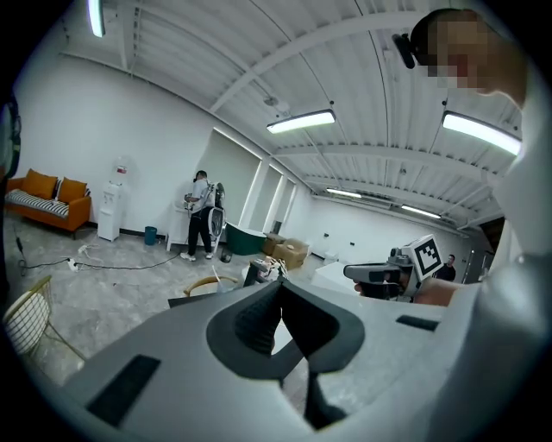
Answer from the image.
Say whether the spot at (x=327, y=253) sits closer to the lens than the spot at (x=252, y=110) does.

No.

Say whether the spot at (x=208, y=125) sits closer to the lens than the spot at (x=256, y=242) does.

Yes.

Checking: how far is the spot at (x=368, y=208) from my camera right now? Tell me briefly.

Looks like 3.85 m.

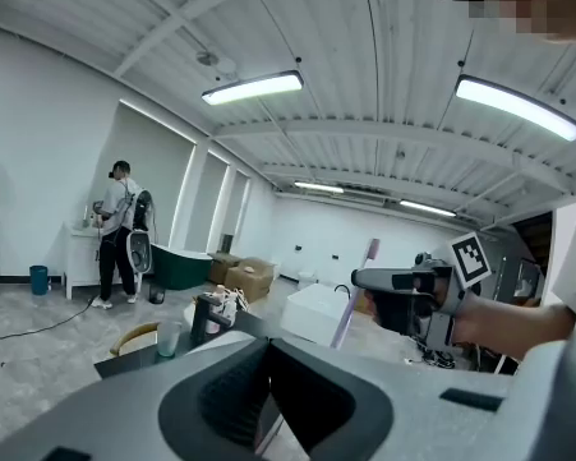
Say whether the spot at (x=266, y=178) sits closer to the lens than the spot at (x=92, y=273) does.

No.

Say whether the spot at (x=291, y=83) sits closer to the lens than the spot at (x=305, y=180) does.

Yes.

Checking: how far is the spot at (x=146, y=180) from my camera right now? Tell me briefly.

Looks like 2.45 m.

